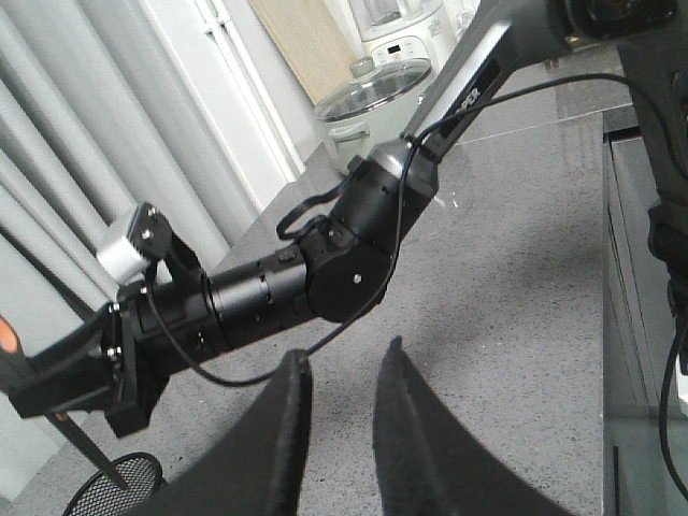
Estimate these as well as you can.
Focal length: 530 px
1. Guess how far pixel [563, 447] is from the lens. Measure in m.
0.41 metres.
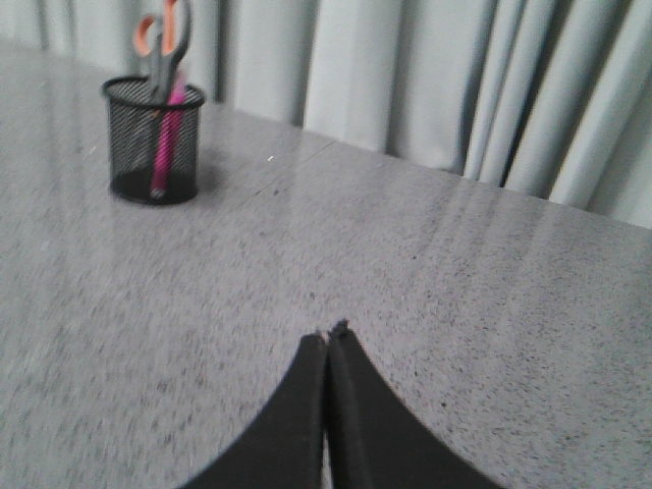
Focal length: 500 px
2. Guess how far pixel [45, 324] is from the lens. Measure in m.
0.31 metres.
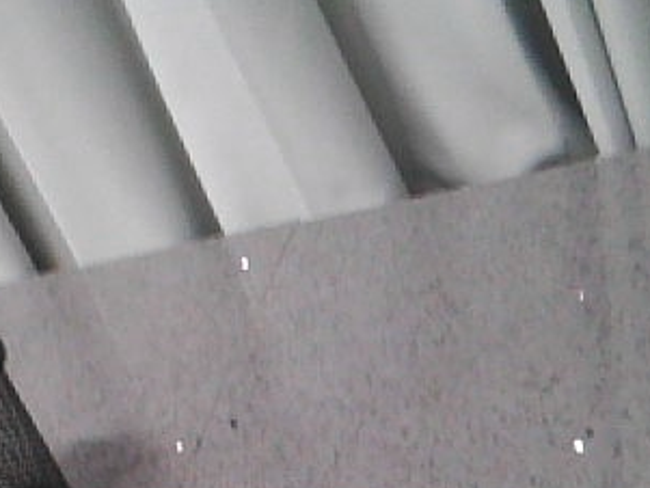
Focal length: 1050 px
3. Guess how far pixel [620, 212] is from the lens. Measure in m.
0.57 metres.
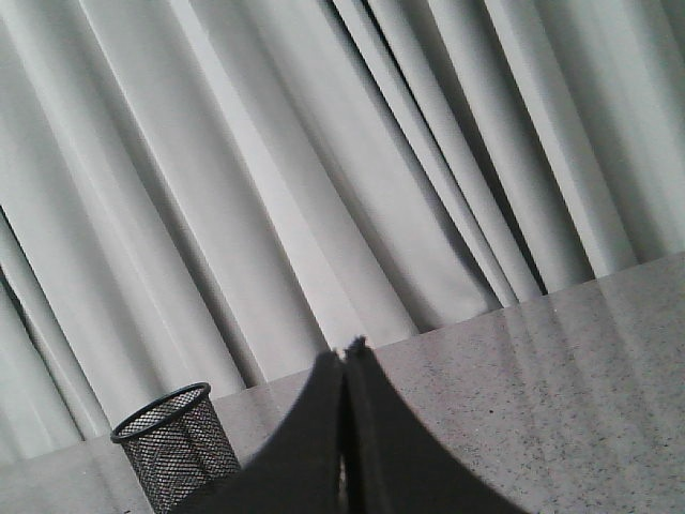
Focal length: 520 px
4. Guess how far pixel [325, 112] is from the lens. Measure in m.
0.71 metres.
